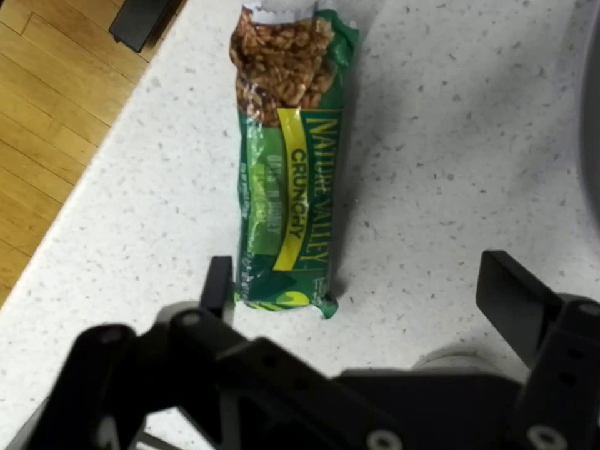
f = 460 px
Q1. Please compare the green Nature Valley Crunchy bar near (290, 188) and pixel (100, 261) and say which is nearer to the camera. Reply in plain English.
A1. Closer: the green Nature Valley Crunchy bar near (290, 188)

Q2. Depth difference? pixel (539, 309) vs. pixel (570, 343). Reply in plain English.
A2. Pixel (539, 309) sits 2.9 cm further back.

Q3. Of pixel (84, 67) and pixel (528, 77), which has the smaller depth? Reply in plain English.
A3. Pixel (528, 77) is closest.

Q4. Judge whether pixel (15, 132) lies more than 50 cm away from the camera. Reply YES or NO.
A4. YES

Q5. What is the direct line distance between pixel (335, 357) and the green Nature Valley Crunchy bar near (290, 188)? Reply in plain English.
A5. Best guess: 10.6 cm.

